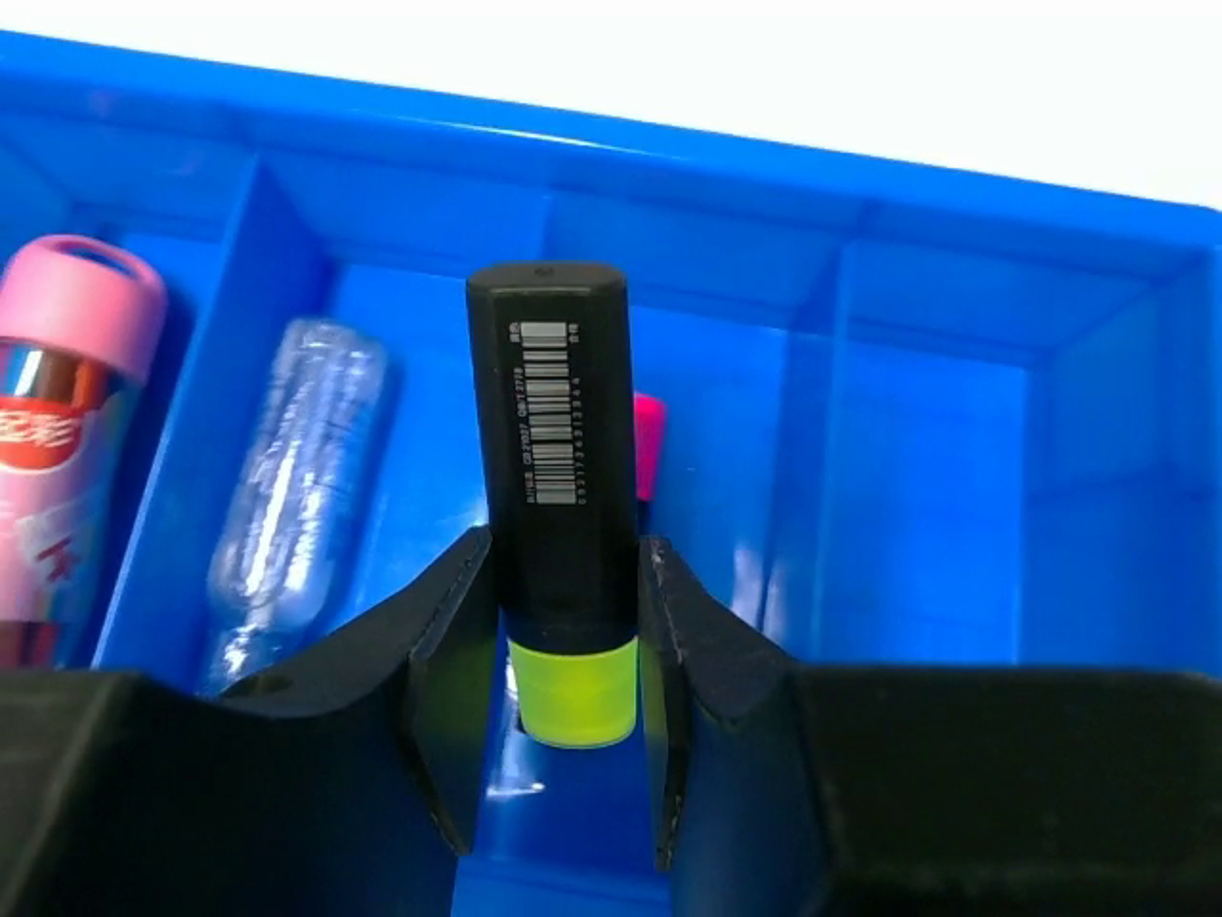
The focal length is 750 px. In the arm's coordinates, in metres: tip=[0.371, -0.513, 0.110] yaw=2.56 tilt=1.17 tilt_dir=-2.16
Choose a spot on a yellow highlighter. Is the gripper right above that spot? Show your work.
Yellow highlighter: at (550, 449)
Spot straight below the gripper: (569, 550)
Error right in the image ≈ -0.003 m
Error up in the image ≈ 0.012 m
Image right, in the arm's axes = (cos(yaw), sin(yaw)) = (cos(2.56), sin(2.56)) = (-0.836, 0.549)
Image up, in the arm's axes = (-sin(yaw), cos(yaw)) = (-0.549, -0.836)
Move = error right × image right + error up × image up = -0.003 × (-0.836, 0.549) + 0.012 × (-0.549, -0.836) = (-0.004, -0.012) m
Goal = tip + move = (0.371, -0.513) + (-0.004, -0.012) = (0.367, -0.525) m
Distance to move = √((-0.004)² + (-0.012)²) = 0.013 m
Lined up (within 0.02 m)? 0.013 < 0.02, so yes
